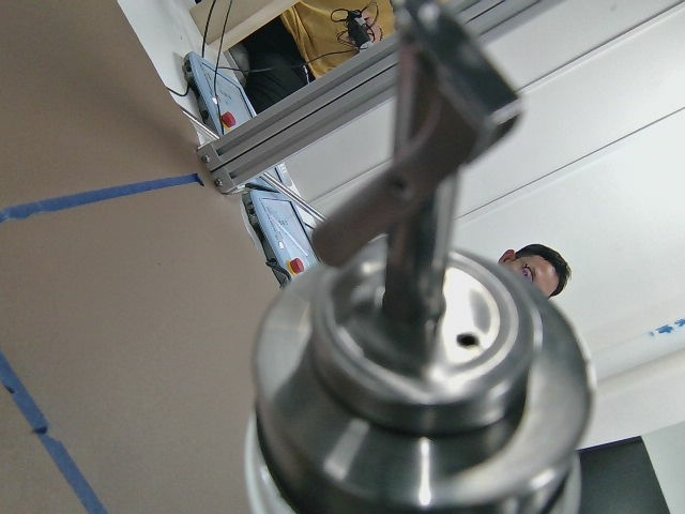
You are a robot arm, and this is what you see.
[INFO] further back: the spot at (163, 475) or the spot at (167, 119): the spot at (167, 119)
[INFO] distance from the spot at (595, 87) to the spot at (151, 226): 2364mm
[INFO] distance from camera to the spot at (151, 226): 466mm
[INFO] farthest of the spot at (595, 87) and the spot at (113, 351): the spot at (595, 87)
[INFO] the spot at (623, 53) distance from viewpoint: 2214mm
[INFO] measured depth of the spot at (571, 201): 2394mm
[INFO] distance from the spot at (623, 53) to the spot at (167, 119): 2309mm
